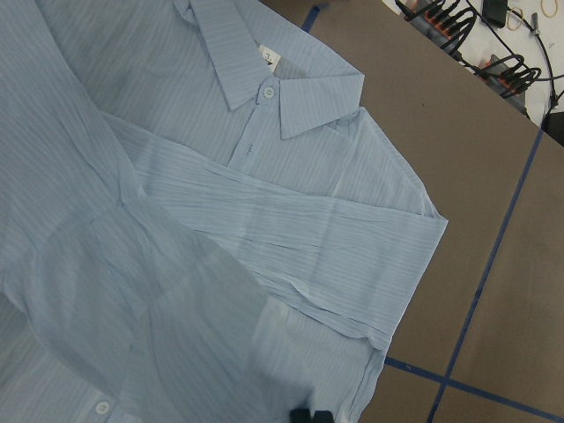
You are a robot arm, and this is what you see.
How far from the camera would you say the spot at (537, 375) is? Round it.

66 cm

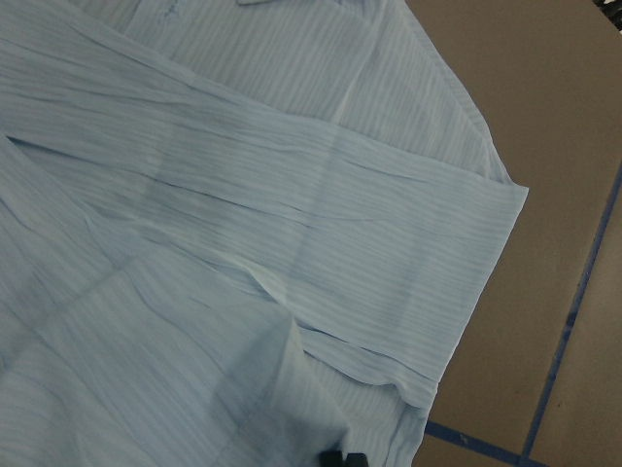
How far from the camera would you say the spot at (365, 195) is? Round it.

28 cm

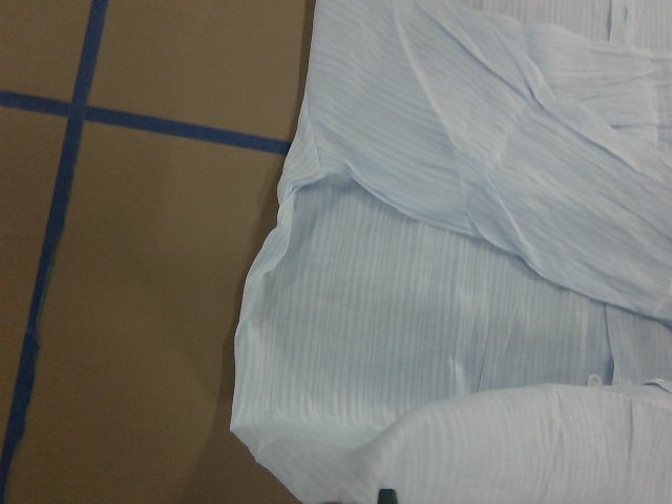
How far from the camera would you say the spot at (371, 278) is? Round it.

33 cm

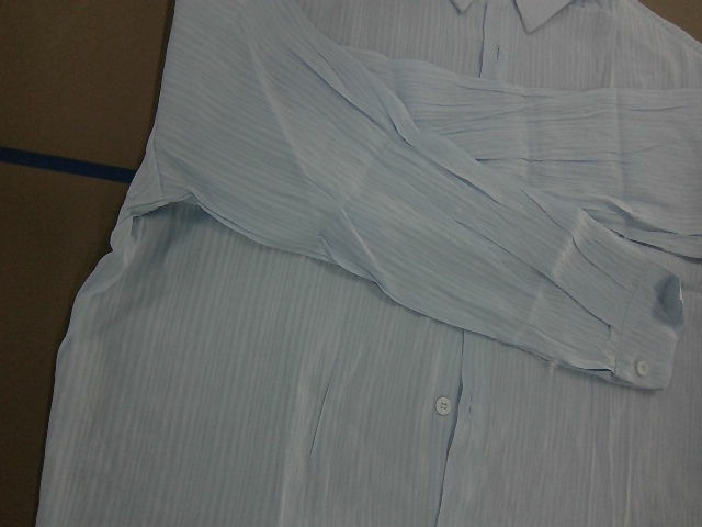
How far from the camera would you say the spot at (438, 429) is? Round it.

37 cm

